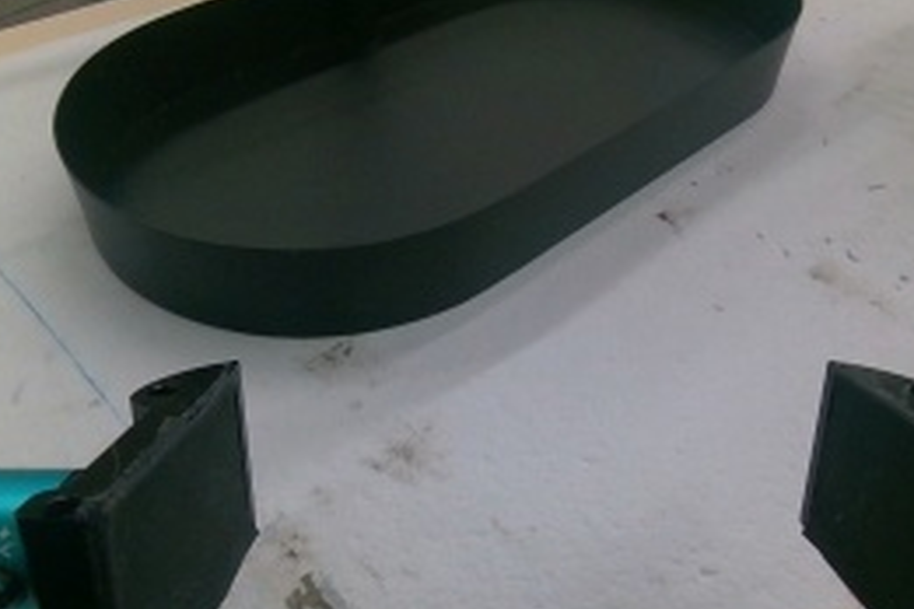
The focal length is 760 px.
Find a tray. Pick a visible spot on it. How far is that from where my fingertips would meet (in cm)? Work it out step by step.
Where the fingertips would meet: at (531, 441), depth ~ 11.2 cm
Tray: at (341, 141), depth ~ 27.0 cm
Ahead = object depth - fingertip depth = 27.0 - 11.2 = 15.8 cm
Right of the fingertips ~ -5.2 cm
Down from the fingertips ~ -9.8 cm
Distance = sqrt(ahead**2 + right**2 + down**2) = sqrt(15.8**2 + (-5.2)**2 + (-9.8)**2) = 19.3 cm
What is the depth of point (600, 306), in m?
0.220
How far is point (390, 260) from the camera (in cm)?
19.3
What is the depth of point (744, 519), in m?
0.172
